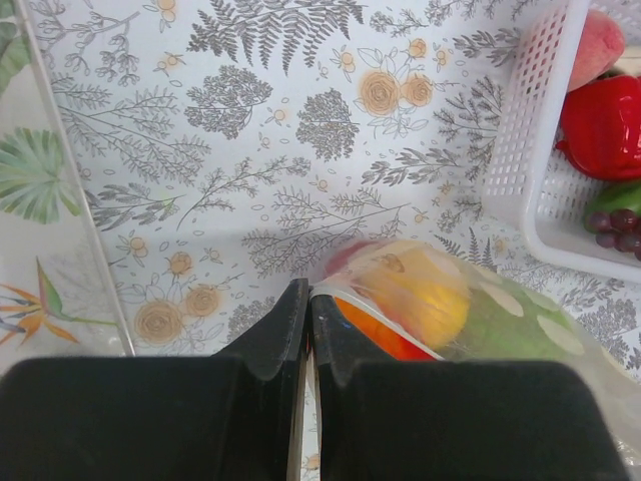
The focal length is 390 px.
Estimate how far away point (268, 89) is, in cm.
33.8
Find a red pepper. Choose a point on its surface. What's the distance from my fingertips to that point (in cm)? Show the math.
Where the fingertips would meet: at (309, 291), depth ≈ 14.9 cm
Red pepper: at (602, 110), depth ≈ 36.9 cm
Ahead = object depth − fingertip depth = 36.9 − 14.9 = 22.0 cm
Right of the fingertips ≈ 27.7 cm
Down from the fingertips ≈ -14.5 cm
Distance = √(ahead² + right² + down²) = √(22.0² + 27.7² + (-14.5)²) = 38.2 cm
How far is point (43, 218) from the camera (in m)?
0.300
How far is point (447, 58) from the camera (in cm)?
38.0
